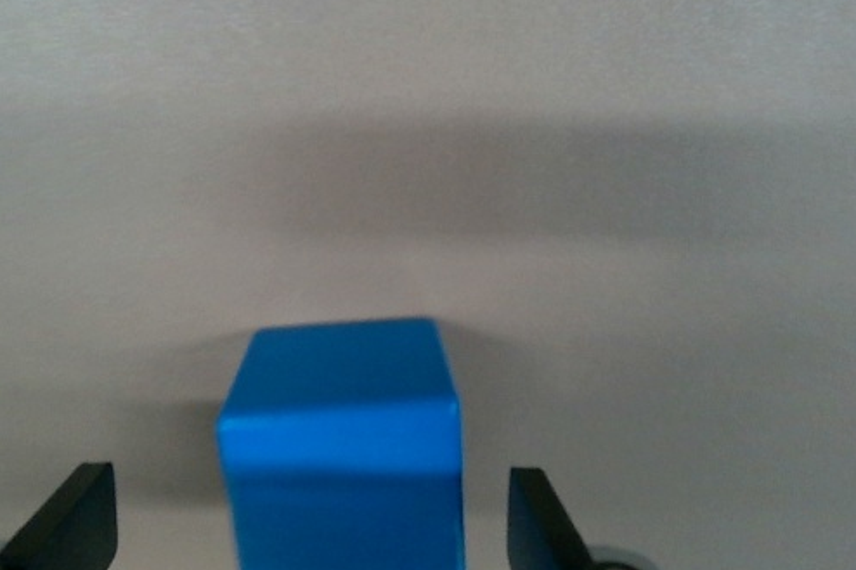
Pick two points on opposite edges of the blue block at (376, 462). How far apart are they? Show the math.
Real span ≈ 4.9 cm
Endpoints: (222, 472), (461, 458)
Span in the image = √((461 - 222)² + (472 - 458)²) = 239 px
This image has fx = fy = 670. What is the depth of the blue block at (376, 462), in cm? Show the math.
Distance = focal length × real span / span in the image = 670 × 4.9 / 239 = 13.7 cm
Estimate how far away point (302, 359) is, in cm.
15.9
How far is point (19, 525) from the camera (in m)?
0.193
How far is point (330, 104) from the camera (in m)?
0.165
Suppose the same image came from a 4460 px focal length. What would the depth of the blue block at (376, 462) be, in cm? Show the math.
Distance = focal length × real span / span in the image = 4460 × 4.9 / 239 = 91.4 cm
